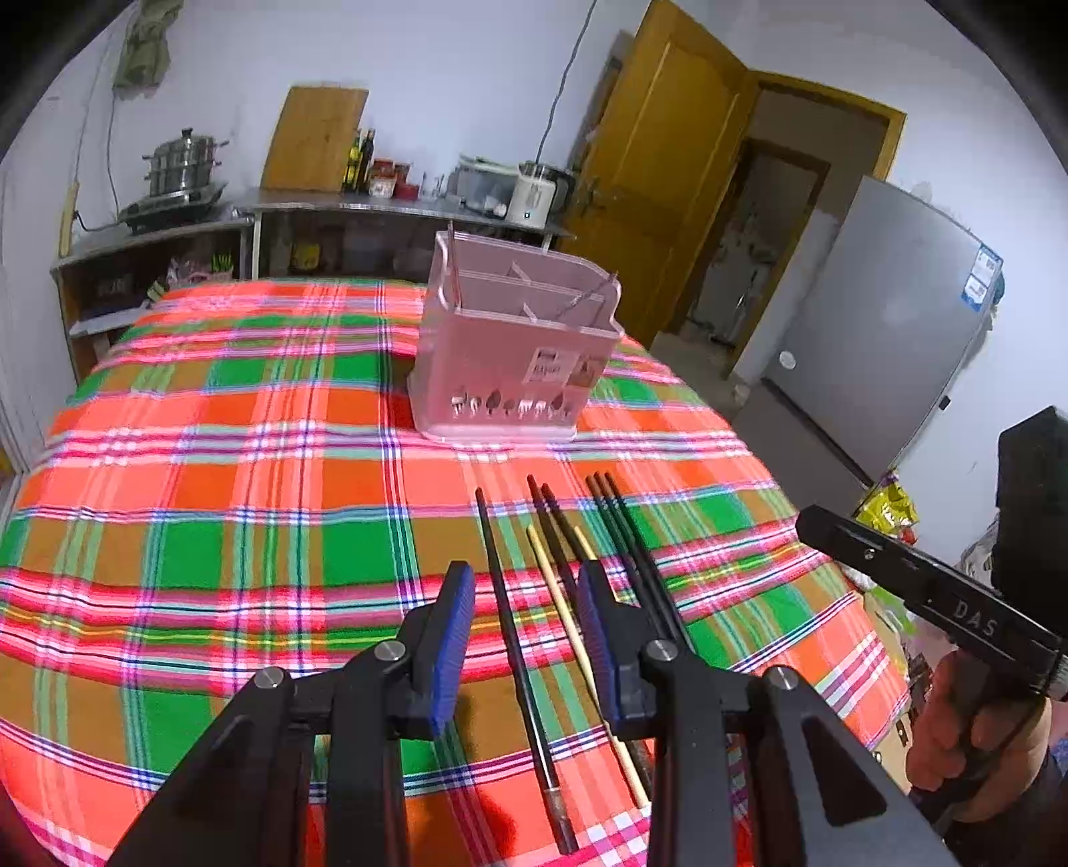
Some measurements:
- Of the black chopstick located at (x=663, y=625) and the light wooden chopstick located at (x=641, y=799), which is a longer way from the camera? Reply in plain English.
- Between the black chopstick located at (x=663, y=625) and the light wooden chopstick located at (x=641, y=799), the greater distance from the camera belongs to the black chopstick.
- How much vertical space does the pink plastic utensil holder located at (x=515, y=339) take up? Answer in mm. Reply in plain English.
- The pink plastic utensil holder located at (x=515, y=339) rises 122 mm from the table.
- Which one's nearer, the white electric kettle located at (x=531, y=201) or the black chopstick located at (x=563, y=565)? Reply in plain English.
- Comparing how far the white electric kettle located at (x=531, y=201) and the black chopstick located at (x=563, y=565) are from the camera, the nearer is the black chopstick.
